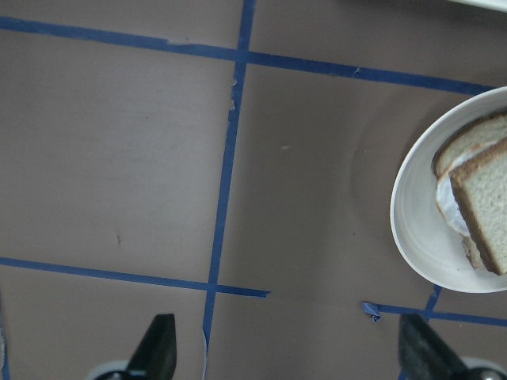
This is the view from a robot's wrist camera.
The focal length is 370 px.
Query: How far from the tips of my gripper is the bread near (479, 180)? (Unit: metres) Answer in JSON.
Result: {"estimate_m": 0.230}
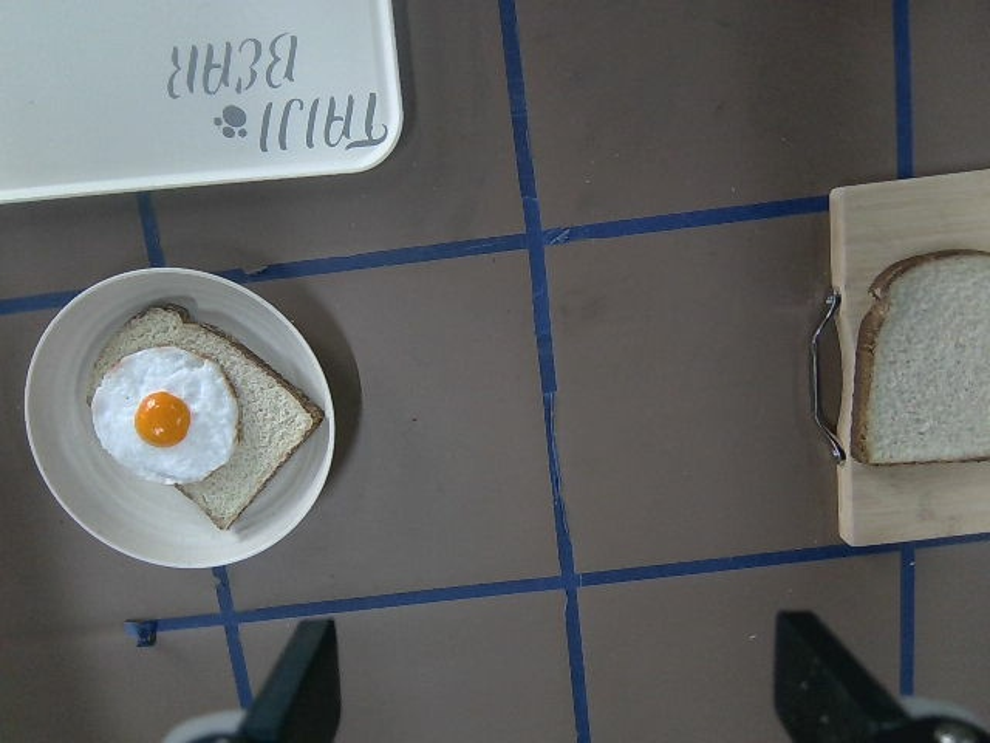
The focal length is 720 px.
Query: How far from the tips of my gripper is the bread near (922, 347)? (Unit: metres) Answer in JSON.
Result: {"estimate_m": 0.391}
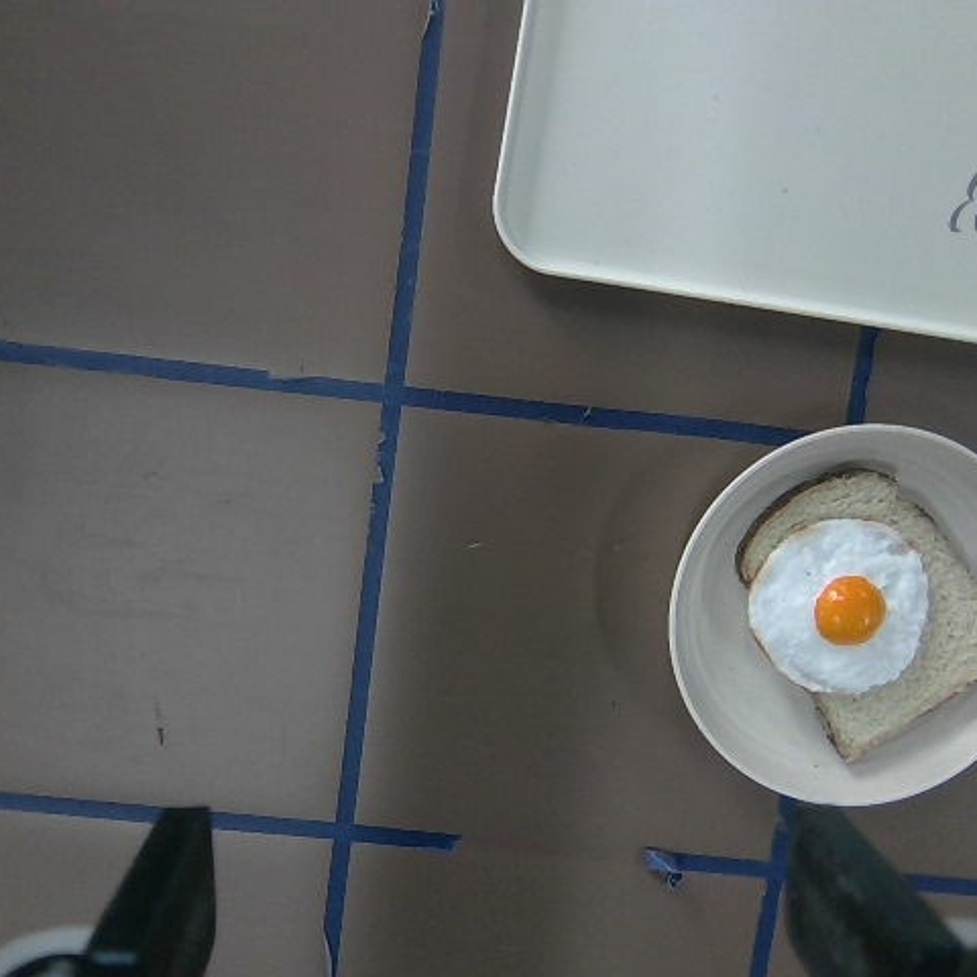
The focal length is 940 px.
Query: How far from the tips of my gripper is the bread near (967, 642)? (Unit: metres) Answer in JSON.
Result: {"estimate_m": 0.424}
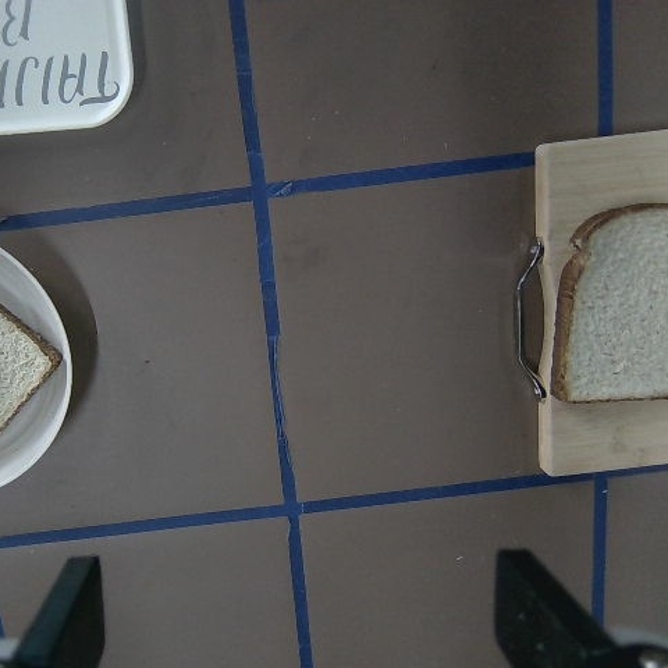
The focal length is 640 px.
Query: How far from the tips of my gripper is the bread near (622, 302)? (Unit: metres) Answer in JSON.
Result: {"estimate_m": 0.377}
